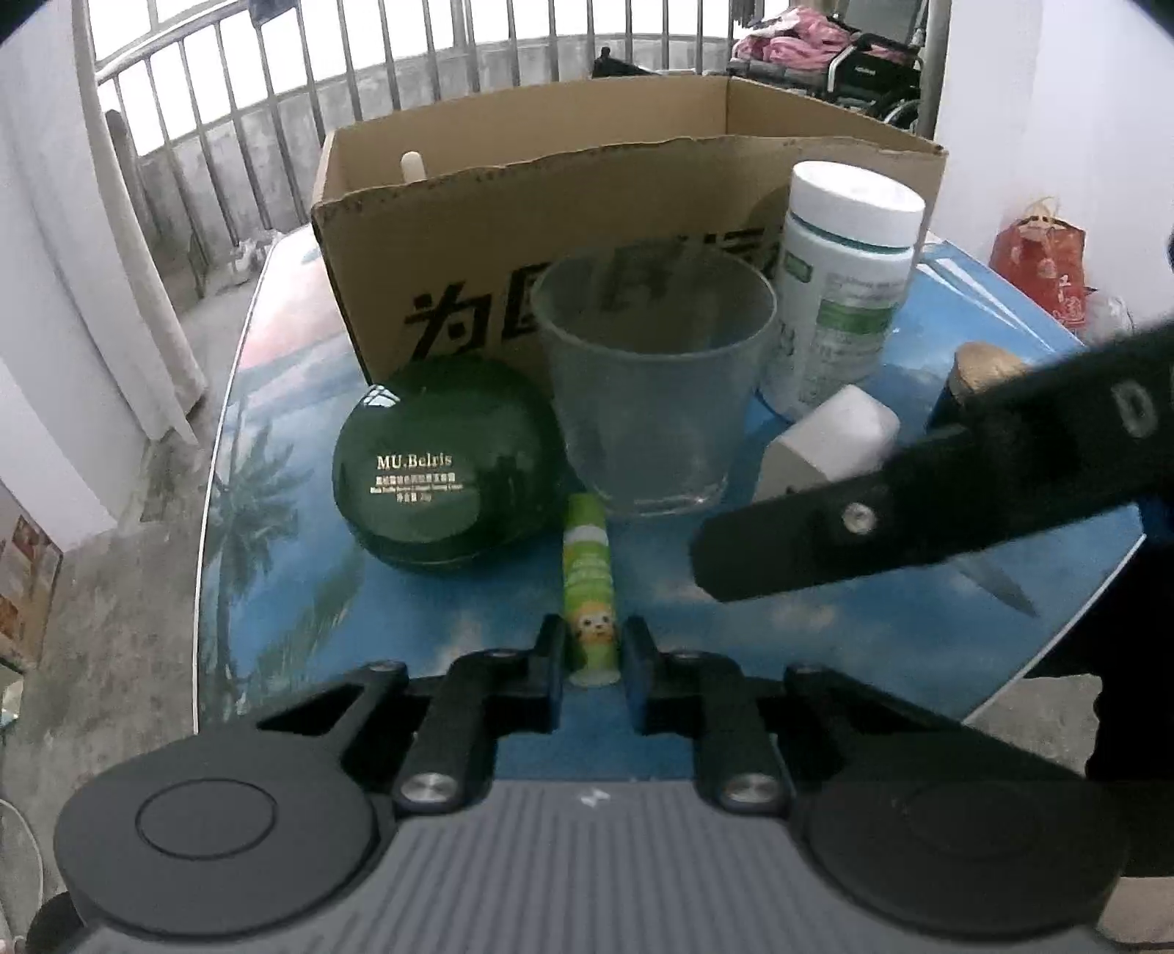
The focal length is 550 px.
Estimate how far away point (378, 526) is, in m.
0.155
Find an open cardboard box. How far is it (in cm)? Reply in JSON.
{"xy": [588, 221], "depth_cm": 18.1}
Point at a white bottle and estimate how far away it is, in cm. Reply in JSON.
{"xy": [844, 294], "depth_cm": 17.1}
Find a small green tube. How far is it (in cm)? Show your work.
Position in the image: (589, 588)
Endpoints: (562, 591), (613, 587)
Size in pixels = √((613 − 562)² + (591 − 587)²) = 51 px
True size ≈ 1.4 cm
Distance from the camera = focal length × true size ÷ size in pixels = 550 × 1.4 ÷ 51 = 15.1 cm
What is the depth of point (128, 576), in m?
0.844
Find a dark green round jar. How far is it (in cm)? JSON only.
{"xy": [441, 478], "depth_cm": 15.6}
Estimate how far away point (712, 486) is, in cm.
19.0
